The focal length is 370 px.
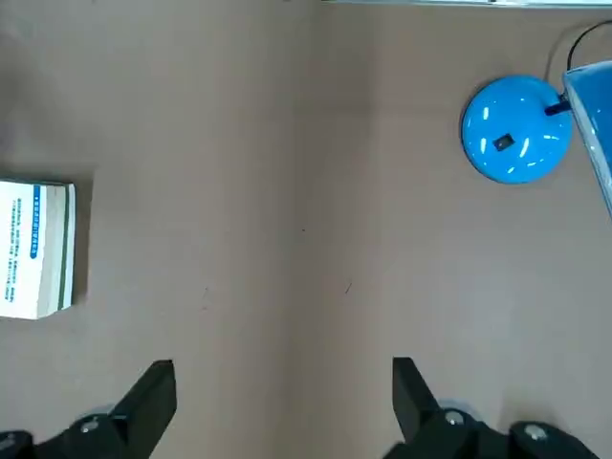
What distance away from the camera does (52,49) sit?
1.601 feet

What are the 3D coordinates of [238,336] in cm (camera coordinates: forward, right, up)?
(50.9, -9.4, -14.4)

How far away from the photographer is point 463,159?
0.49 metres

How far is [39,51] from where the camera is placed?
1.602 feet

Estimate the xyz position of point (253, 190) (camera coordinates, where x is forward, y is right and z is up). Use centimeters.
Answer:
(49.6, -7.1, 5.4)

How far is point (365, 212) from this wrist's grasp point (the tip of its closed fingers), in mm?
361

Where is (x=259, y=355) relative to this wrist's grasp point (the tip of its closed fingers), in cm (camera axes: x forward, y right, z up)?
(35.4, -5.7, -11.7)

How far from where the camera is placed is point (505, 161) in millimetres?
474

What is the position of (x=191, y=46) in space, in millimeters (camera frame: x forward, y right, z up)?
(486, -153, 244)

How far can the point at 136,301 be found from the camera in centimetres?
50.8

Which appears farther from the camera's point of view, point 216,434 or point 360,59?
point 216,434

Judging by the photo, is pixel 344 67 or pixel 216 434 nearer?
pixel 344 67

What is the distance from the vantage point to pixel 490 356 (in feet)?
1.67

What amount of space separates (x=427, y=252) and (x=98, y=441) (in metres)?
0.46

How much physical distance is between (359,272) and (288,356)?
152mm

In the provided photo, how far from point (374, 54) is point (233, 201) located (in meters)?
0.27

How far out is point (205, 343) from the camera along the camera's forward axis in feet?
1.67

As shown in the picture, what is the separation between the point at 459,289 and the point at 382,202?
15.9 centimetres

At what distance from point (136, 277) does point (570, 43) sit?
25.81 inches

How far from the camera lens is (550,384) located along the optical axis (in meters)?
0.51

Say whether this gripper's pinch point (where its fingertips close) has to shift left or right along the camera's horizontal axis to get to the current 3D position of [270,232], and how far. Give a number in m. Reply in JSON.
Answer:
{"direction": "left", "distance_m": 0.041}

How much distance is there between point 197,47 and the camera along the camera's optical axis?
486 millimetres

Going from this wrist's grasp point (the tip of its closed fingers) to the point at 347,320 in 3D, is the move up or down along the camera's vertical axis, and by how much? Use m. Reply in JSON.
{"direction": "down", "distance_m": 0.068}

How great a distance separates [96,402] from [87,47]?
1.595ft
